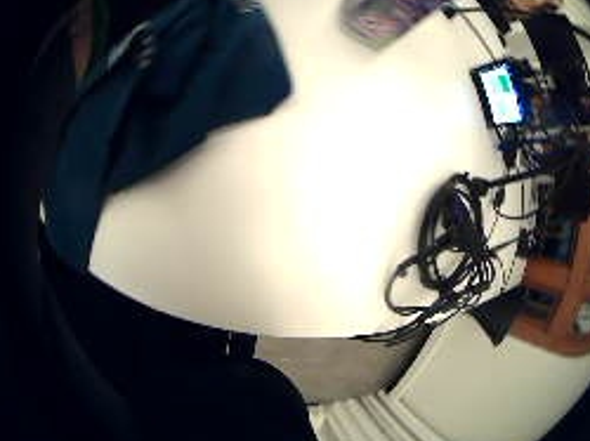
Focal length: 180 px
How far are the point at <338, 83> and the point at <211, 130> from each other (inches)? Reply in plain English.

A string stretched from the point at <338, 83> to the point at <211, 130> would measure 4.7 in.

Which of the point at <428, 161> and the point at <362, 86> is at the front, depth-wise? Reply in plain English.

From the camera's viewpoint, the closer of the point at <428, 161> and the point at <362, 86> is the point at <362, 86>.

Distance between the point at <428, 161> and the point at <246, 253> please
Measure in inches. Reply in plain English.

The distance of the point at <428, 161> from the point at <246, 253> is about 8.4 in.

how far away is the point at <392, 126> from the camera in this shot
Measure in inches. Reply in plain English.

The depth of the point at <392, 126> is 5.8 in.

What's the camera's distance to the point at <246, 253> (inches)? Reply in plain English.

The distance between the lens and the point at <246, 253> is 5.7 in.

